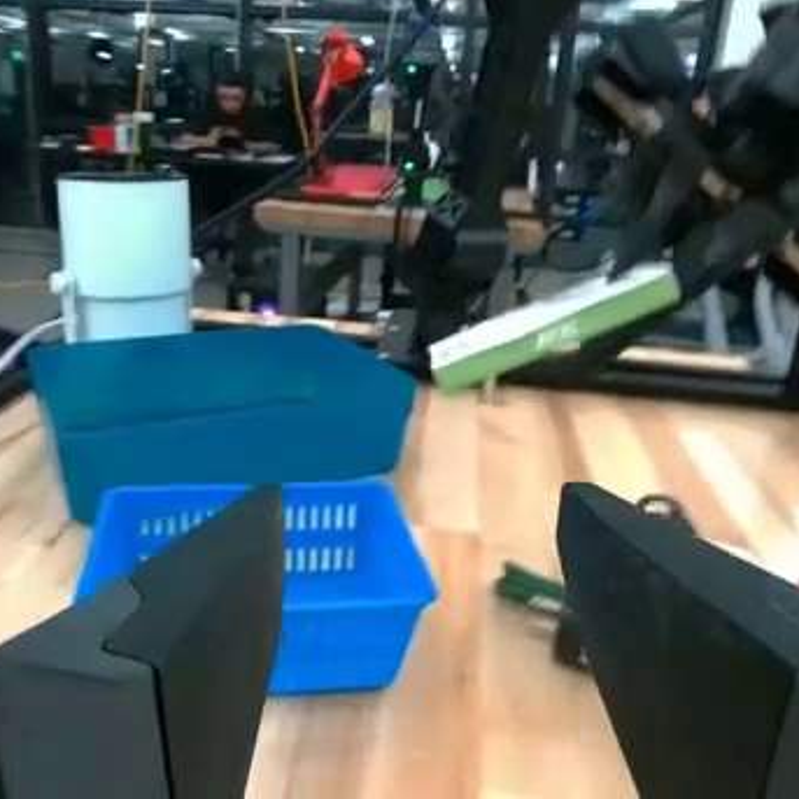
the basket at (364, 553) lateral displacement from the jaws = 0.009 metres left
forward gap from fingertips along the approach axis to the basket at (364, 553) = 0.269 metres
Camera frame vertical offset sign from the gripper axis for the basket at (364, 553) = Down
